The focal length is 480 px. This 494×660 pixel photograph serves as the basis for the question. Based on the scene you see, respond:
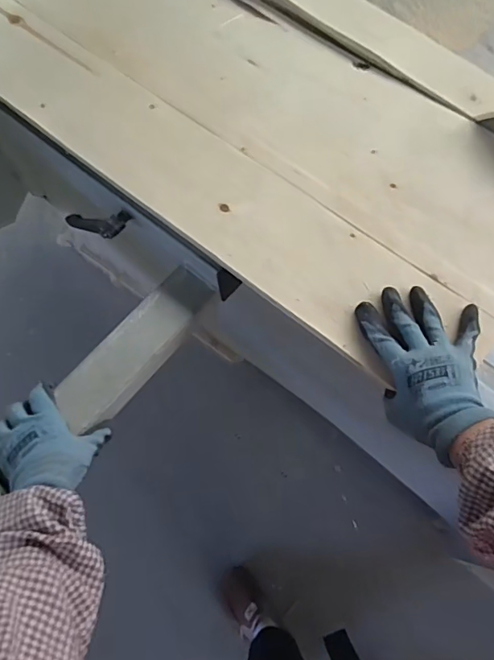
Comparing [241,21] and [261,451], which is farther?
[261,451]

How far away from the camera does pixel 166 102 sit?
60.0 centimetres

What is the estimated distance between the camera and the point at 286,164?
1.835 ft

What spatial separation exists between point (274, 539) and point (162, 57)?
1.039m

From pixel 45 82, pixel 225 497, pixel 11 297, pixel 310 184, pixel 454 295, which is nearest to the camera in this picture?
pixel 454 295

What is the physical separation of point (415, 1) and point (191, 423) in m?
0.987

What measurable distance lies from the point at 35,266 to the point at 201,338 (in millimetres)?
622

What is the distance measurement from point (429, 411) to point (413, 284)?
0.145 m

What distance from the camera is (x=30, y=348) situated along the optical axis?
5.186 ft

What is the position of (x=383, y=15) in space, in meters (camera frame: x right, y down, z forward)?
(0.179, -0.411, 0.589)

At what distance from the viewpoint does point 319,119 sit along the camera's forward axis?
1.899ft

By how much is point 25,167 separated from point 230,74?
2.853 ft

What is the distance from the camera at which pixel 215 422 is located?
123.5cm

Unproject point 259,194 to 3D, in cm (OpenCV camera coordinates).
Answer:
(1.5, -15.9, 54.7)

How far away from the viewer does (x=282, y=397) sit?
4.146 feet

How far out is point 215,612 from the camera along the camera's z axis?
1.084 metres

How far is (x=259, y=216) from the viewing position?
0.537 metres

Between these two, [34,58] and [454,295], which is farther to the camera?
[34,58]

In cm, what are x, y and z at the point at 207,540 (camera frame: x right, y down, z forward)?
(-8.8, 48.4, 114.2)

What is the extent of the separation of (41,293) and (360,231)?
128.4cm

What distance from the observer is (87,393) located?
1.738 ft

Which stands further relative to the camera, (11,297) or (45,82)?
(11,297)

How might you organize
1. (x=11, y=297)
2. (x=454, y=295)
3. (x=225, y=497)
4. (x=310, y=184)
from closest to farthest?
(x=454, y=295) < (x=310, y=184) < (x=225, y=497) < (x=11, y=297)
